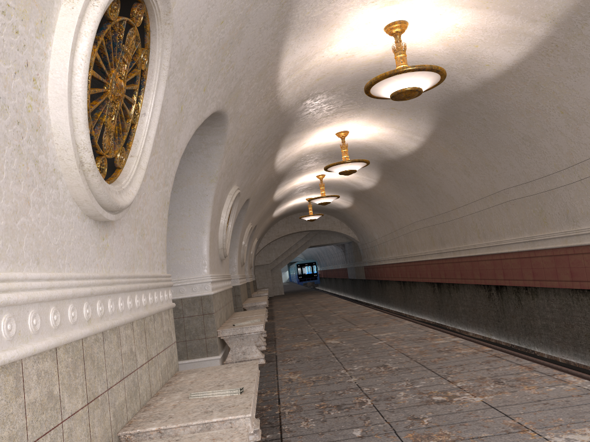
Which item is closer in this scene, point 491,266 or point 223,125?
point 223,125

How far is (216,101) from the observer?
4743 mm

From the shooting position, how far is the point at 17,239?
160cm

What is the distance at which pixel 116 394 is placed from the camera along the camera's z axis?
2.37 m

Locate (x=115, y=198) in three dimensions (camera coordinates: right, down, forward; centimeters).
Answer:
(-83, -10, 235)

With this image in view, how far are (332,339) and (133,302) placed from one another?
18.2 ft

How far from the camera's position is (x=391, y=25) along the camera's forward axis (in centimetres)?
629

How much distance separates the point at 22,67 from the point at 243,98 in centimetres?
411

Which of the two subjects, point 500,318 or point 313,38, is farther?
point 500,318

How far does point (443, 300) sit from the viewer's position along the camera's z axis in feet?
48.9

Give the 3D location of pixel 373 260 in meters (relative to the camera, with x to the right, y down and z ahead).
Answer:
(3.61, 1.85, 23.64)

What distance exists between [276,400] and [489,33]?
16.8 feet

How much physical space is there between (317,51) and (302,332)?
5.22m

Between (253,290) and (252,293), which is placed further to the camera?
(253,290)

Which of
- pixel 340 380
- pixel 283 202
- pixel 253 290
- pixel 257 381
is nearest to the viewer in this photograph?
pixel 257 381

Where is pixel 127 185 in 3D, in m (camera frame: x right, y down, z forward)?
(-0.85, -0.18, 2.58)

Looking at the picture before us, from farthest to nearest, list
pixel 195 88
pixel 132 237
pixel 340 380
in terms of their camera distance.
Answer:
pixel 340 380, pixel 195 88, pixel 132 237

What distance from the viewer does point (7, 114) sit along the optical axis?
154 cm

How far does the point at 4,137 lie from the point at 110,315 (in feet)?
3.73

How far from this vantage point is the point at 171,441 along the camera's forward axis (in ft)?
6.84

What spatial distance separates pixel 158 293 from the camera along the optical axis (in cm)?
350

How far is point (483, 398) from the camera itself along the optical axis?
386cm

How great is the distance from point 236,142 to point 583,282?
18.9ft
